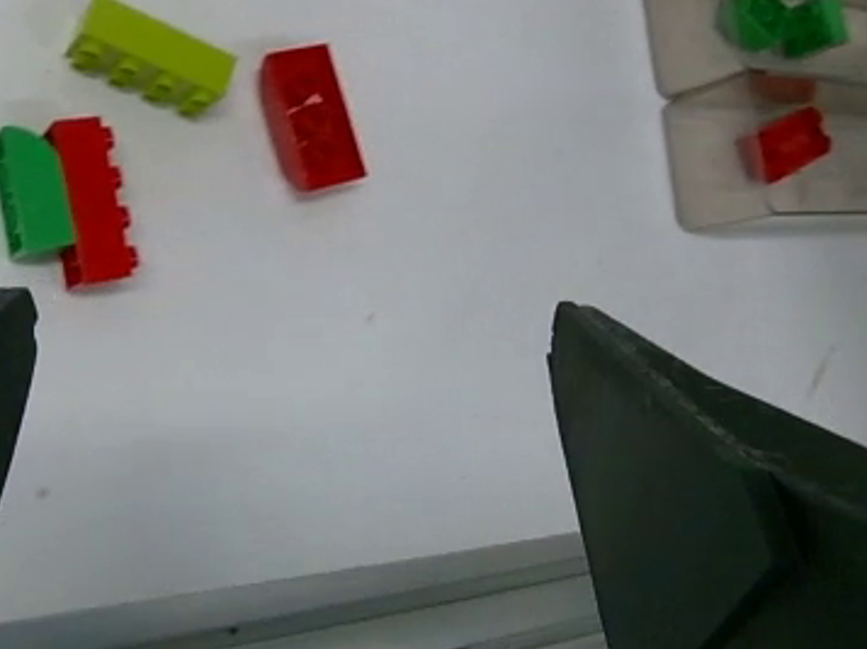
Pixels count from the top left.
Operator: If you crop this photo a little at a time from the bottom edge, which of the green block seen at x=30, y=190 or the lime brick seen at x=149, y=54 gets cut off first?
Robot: the green block
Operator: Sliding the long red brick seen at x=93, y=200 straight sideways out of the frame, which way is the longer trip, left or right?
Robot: right
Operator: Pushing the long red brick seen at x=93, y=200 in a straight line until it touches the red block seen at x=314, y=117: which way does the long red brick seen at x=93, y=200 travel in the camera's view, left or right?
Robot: right
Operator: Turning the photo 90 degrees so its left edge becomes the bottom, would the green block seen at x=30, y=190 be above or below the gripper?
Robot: below
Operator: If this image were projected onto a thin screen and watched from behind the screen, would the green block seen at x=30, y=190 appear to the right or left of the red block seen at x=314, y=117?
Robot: right
